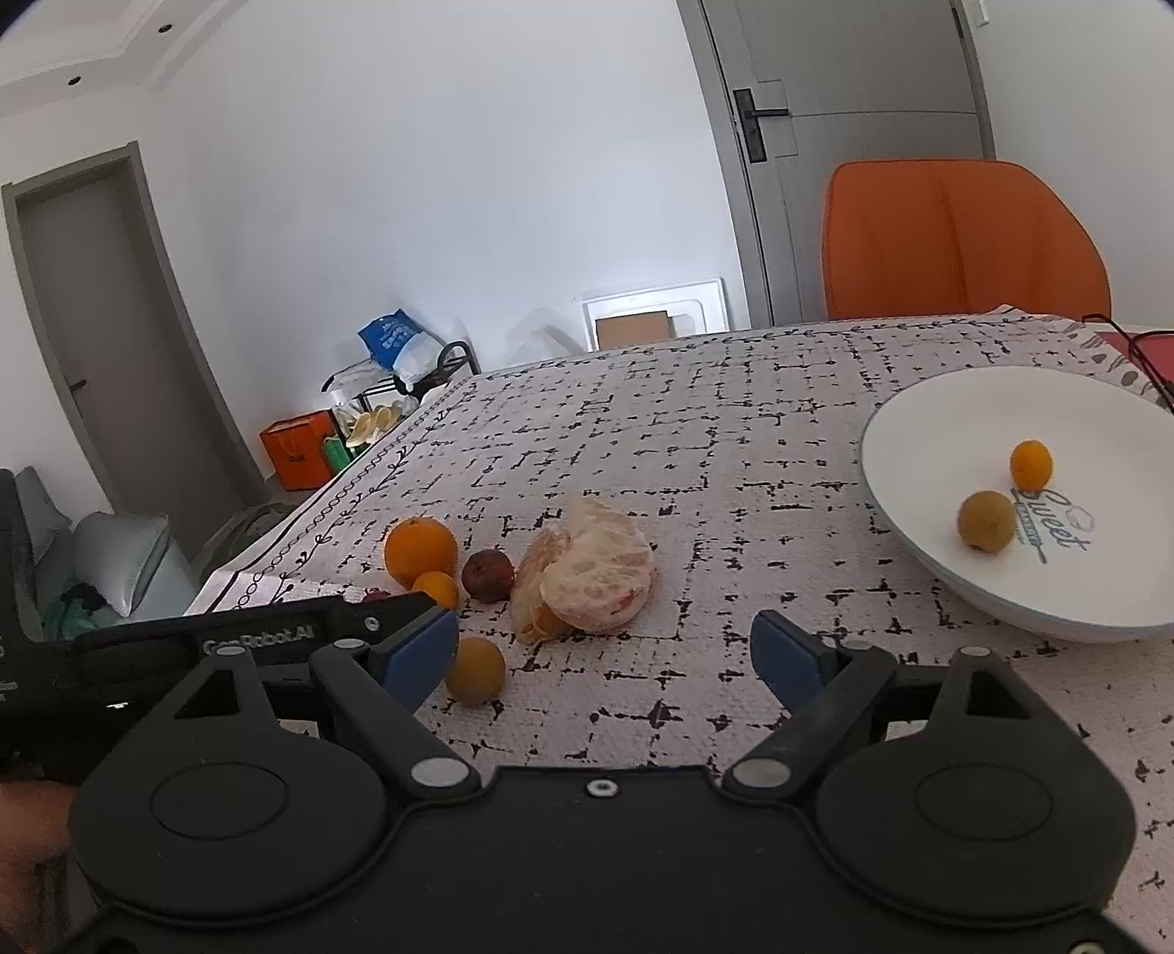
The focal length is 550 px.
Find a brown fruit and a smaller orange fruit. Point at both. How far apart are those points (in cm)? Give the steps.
Brown fruit: pixel (486, 577), depth ~ 25.9 cm
Smaller orange fruit: pixel (1029, 459), depth ~ 20.7 cm
Offset across the image ~ 26.9 cm
Depth offset = 25.9 - 20.7 = 5.2 cm
Total distance = sqrt(offset across the image**2 + depth offset**2) = sqrt(26.9**2 + 5.2**2) = 27.4 cm
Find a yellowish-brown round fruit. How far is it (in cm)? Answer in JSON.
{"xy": [988, 514], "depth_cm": 18.6}
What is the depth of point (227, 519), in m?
2.30
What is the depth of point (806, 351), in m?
0.43
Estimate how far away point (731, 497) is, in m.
0.29
